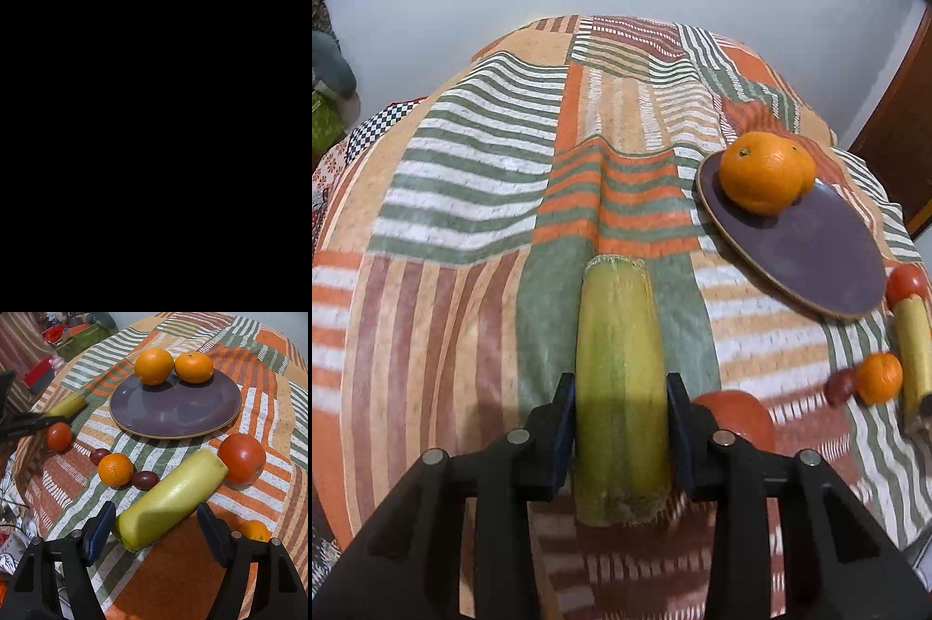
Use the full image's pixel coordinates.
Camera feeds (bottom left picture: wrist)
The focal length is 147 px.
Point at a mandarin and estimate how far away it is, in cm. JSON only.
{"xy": [115, 470], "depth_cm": 13.5}
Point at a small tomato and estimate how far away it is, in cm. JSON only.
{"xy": [59, 436], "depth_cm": 17.7}
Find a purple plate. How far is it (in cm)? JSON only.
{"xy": [176, 411], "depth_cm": 18.1}
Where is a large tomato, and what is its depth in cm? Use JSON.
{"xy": [242, 459], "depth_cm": 10.5}
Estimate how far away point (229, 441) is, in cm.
11.6
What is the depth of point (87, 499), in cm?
15.0
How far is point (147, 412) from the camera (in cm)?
18.9
